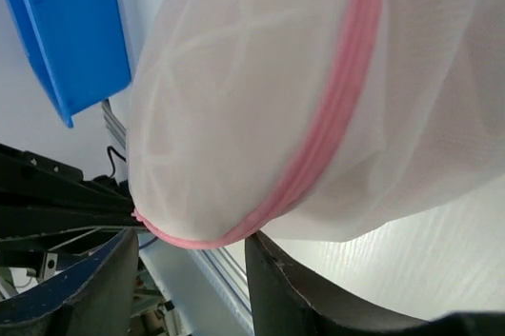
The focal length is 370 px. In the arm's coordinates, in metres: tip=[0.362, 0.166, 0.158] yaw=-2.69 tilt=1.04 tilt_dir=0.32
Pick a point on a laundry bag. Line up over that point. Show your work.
Laundry bag: pixel (248, 95)
Going straight down, the gripper lands at: (416, 131)
Error right in the picture ~ -0.008 m
Error up in the picture ~ 0.050 m
Picture right, in the arm's axes = (cos(yaw), sin(yaw)) = (cos(-2.69), sin(-2.69)) = (-0.900, -0.436)
Picture up, in the arm's axes = (-sin(yaw), cos(yaw)) = (0.436, -0.900)
Move = error right * picture right + error up * picture up = -0.008 * (-0.900, -0.436) + 0.050 * (0.436, -0.900) = (0.029, -0.042) m
New position = tip + move = (0.362, 0.166) + (0.029, -0.042) = (0.391, 0.124) m
Length of the move = sqrt(0.029**2 + (-0.042)**2) = 0.051 m
Lined up before moving (within 0.02 m)? 0.051 >= 0.02, so no
